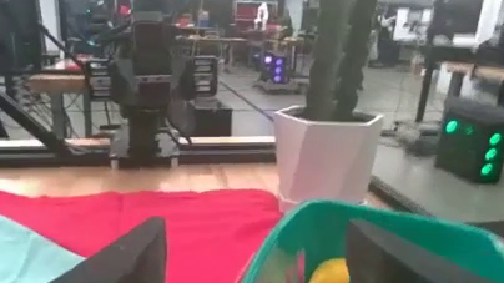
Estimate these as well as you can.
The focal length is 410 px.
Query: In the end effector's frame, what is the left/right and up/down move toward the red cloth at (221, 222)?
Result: left 9 mm, then down 185 mm
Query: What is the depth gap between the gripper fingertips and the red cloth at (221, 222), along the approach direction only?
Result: roughly 383 mm
